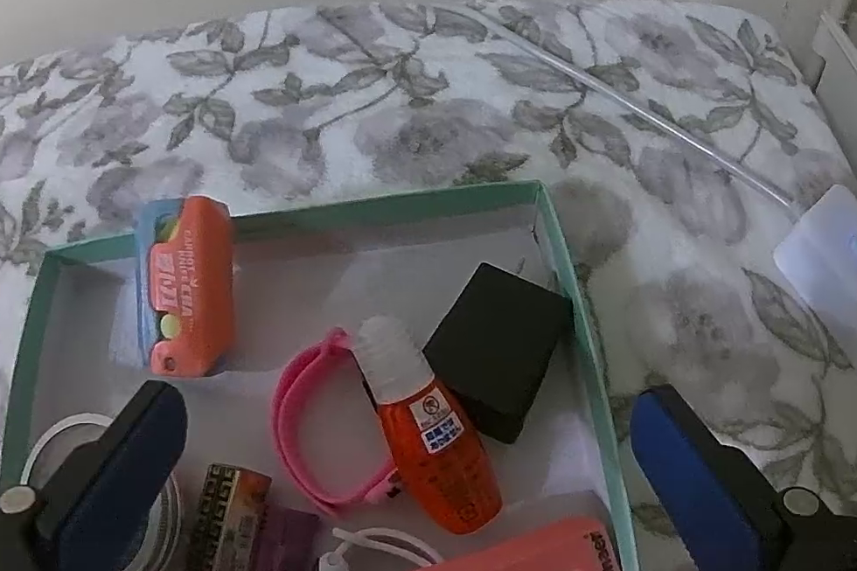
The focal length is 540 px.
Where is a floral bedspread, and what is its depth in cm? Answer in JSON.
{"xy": [114, 135], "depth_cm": 29.7}
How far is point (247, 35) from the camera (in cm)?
33.5
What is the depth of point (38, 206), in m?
0.265
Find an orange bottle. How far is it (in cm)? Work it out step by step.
Position in the image: (435, 446)
Edges: (387, 439), (462, 408)
Size in the image = sqrt((462 - 387)^2 + (439 - 408)^2) = 81 px
Physical size ≈ 2.4 cm
Distance from the camera = focal length * physical size / size in the image = 540 * 2.4 / 81 = 16.0 cm
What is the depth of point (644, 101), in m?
0.270
